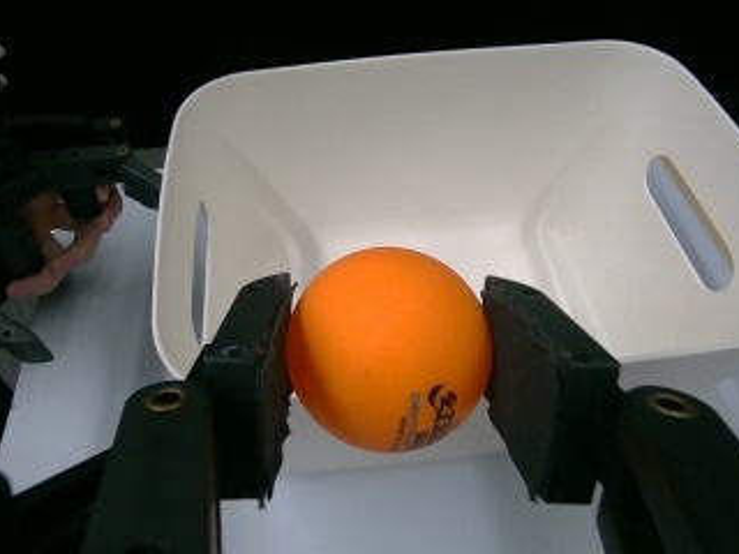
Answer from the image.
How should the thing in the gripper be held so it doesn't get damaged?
Gently, without squeezing hard.
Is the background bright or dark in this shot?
The background at the top is very dark, almost black.
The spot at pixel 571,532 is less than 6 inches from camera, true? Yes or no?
no
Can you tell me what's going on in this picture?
A dark gripper is holding an orange ball with printing on it in front of an empty white bin, with a hand and another dark device visible at the left.
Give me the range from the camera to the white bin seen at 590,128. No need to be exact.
13 inches
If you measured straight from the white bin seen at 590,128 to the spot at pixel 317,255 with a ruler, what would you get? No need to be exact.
8 inches
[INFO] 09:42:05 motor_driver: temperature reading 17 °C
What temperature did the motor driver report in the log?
The motor driver reported 17 °C.
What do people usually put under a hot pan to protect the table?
A trivet or heatproof mat.
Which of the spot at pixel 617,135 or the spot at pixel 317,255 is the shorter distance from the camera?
the spot at pixel 617,135
